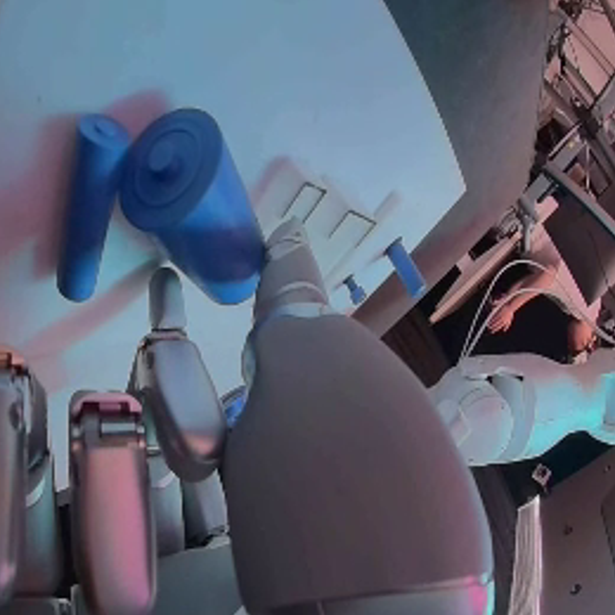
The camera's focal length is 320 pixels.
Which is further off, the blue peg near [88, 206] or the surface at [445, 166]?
the surface at [445, 166]
